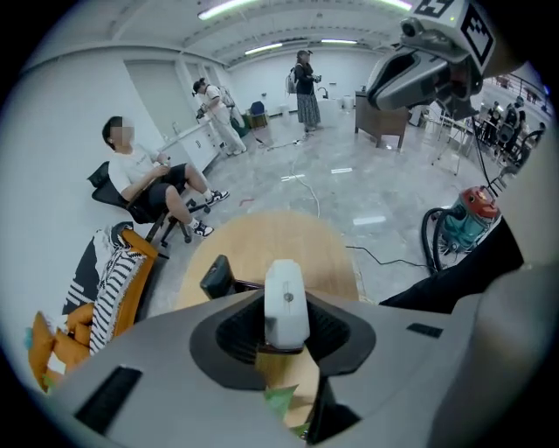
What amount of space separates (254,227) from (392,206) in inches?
42.98

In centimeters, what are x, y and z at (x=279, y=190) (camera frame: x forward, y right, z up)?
(128.5, 1.3, 35.2)

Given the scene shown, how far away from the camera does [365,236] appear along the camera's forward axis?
78.1 centimetres

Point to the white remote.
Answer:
(286, 297)

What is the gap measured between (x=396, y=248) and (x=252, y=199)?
1.24 m

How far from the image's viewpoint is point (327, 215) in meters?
0.96

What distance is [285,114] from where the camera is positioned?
3.90 meters

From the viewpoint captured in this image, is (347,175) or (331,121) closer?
(347,175)

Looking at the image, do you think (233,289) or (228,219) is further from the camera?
(228,219)

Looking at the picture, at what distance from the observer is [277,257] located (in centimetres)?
34.3

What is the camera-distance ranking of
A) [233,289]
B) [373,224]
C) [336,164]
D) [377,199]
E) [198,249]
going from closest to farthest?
[233,289] → [198,249] → [373,224] → [377,199] → [336,164]

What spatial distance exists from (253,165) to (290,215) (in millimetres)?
1646

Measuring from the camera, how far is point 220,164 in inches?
85.86

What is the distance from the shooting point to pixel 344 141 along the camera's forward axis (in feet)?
5.64

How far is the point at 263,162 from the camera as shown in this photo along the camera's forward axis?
5.856ft

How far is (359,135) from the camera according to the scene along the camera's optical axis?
5.968 ft

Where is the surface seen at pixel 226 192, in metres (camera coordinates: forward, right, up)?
(1.447, -0.587, 0.379)

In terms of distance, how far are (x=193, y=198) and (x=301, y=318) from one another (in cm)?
203.8
